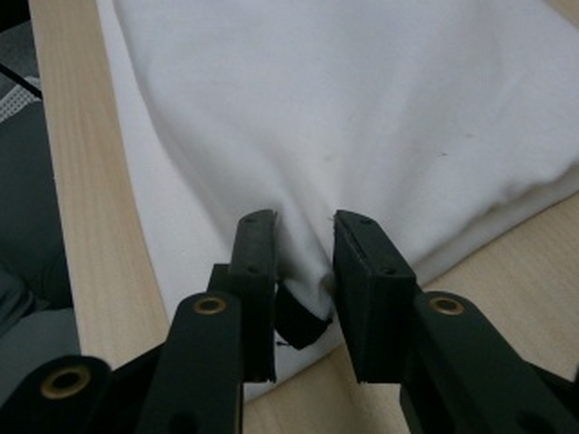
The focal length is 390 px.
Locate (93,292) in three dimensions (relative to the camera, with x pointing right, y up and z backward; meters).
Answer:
(-0.085, -0.033, -0.165)

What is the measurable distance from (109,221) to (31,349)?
17.7 cm

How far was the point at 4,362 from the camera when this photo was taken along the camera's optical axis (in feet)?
0.914

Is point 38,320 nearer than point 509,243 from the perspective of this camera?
No

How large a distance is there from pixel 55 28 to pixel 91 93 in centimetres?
8.8

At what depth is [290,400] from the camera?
14.7 centimetres

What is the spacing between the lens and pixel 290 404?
0.147 meters

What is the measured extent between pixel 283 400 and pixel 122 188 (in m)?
0.120

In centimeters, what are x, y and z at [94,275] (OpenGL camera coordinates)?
(-8.6, -2.6, -16.8)

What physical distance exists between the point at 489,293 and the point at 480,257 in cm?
1.5

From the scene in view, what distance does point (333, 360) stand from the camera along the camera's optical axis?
0.151 m

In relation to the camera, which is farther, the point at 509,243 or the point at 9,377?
the point at 9,377

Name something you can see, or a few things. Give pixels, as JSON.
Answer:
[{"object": "white cloth", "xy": [391, 100]}]

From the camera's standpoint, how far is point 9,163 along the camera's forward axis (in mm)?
350

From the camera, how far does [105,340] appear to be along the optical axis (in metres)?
0.155

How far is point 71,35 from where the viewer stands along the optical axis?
0.830 feet

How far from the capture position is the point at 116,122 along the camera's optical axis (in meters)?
0.204

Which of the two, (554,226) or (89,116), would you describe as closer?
(554,226)
